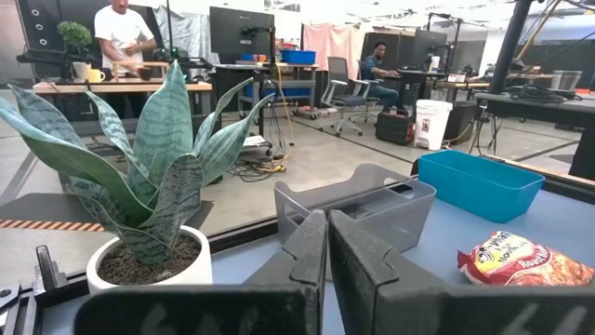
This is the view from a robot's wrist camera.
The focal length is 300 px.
What's the camera depth reading for the surface at (575,105)? No need to be exact.
Answer: 0.9 meters
The surface at (266,42) to the surface at (398,44), how far? No need to be exact.
Answer: 1.8 meters
At what distance from the camera does the surface at (266,42) appear? No need to be exact.
Answer: 3.0 meters
Hey, which is nearer the camera, the surface at (236,199) or the surface at (398,44)?
Answer: the surface at (236,199)
Which of the surface at (320,167) and the surface at (149,260) is the camera farther from?
Answer: the surface at (320,167)
Need depth of the surface at (528,96) from the camera. No need to be exact.
Answer: 1.0 meters
How far would I have to move to get from the surface at (320,167) to the surface at (149,260) in a straight line? No need to be exact.
Answer: 2.9 meters
What's the as-the-crow-flies distance from the surface at (236,199) to the surface at (528,96)? No need to be exact.
Answer: 1.9 meters
